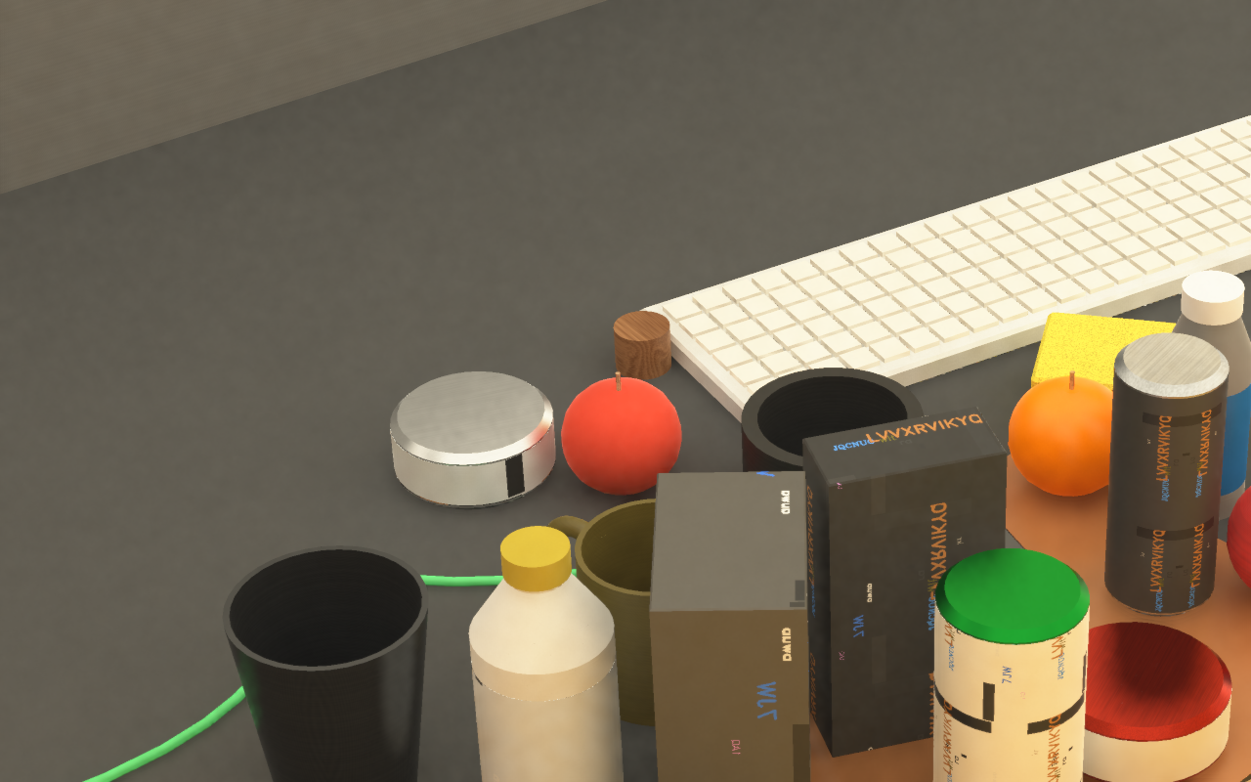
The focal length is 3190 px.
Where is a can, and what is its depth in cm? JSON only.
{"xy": [473, 440], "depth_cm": 163.7}
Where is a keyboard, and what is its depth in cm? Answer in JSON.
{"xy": [979, 273], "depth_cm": 178.5}
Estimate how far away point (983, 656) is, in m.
1.351
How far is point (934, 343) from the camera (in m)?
1.729
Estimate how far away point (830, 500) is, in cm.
138.8
